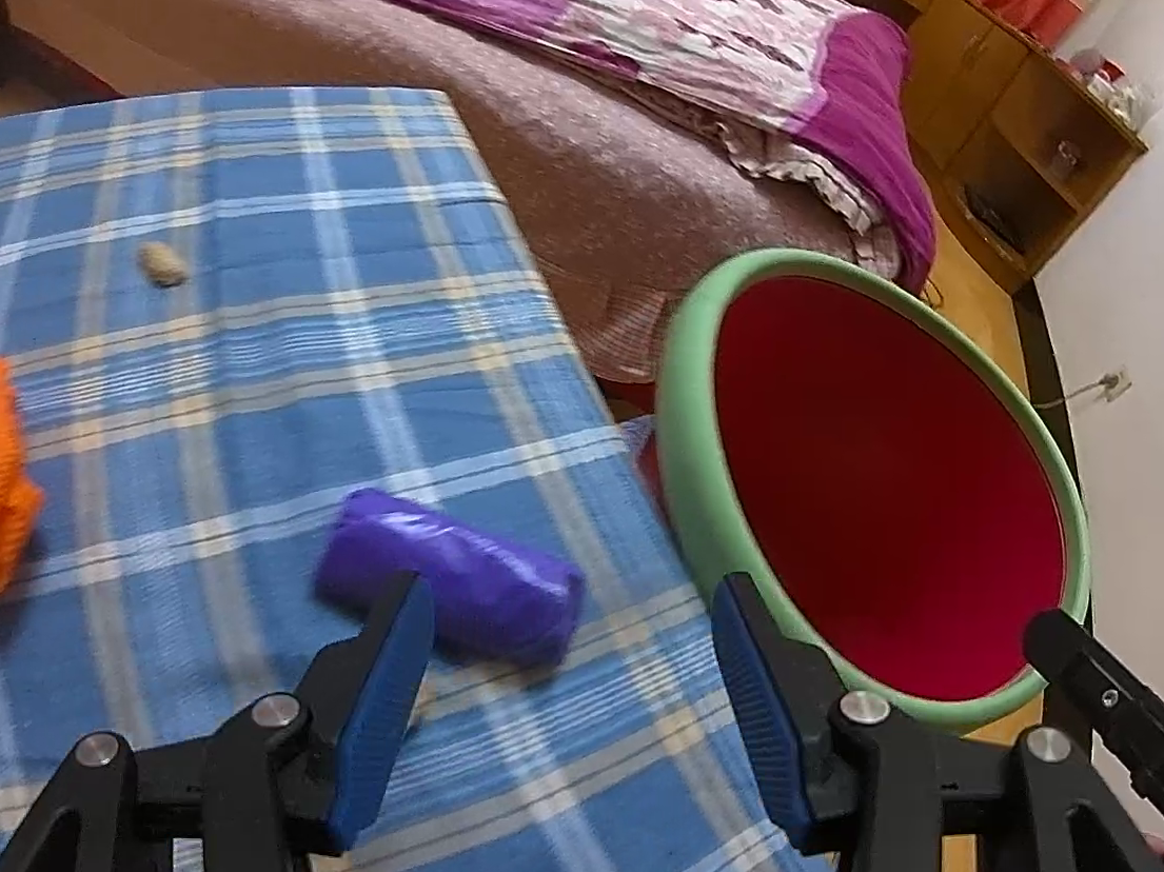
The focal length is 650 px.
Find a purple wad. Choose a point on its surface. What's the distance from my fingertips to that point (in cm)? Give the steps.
Where the fingertips would meet: pixel (579, 587), depth ~ 13.1 cm
Purple wad: pixel (449, 576), depth ~ 16.6 cm
Forward = object depth - fingertip depth = 16.6 - 13.1 = 3.5 cm
Right of the fingertips ~ -3.5 cm
Down from the fingertips ~ 0.7 cm
Distance = sqrt(forward**2 + right**2 + down**2) = sqrt(3.5**2 + (-3.5)**2 + 0.7**2) = 5.0 cm
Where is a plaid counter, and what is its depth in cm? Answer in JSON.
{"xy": [168, 229], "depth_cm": 22.8}
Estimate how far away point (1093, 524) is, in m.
1.111
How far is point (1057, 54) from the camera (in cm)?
204.6
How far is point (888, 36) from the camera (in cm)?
137.1
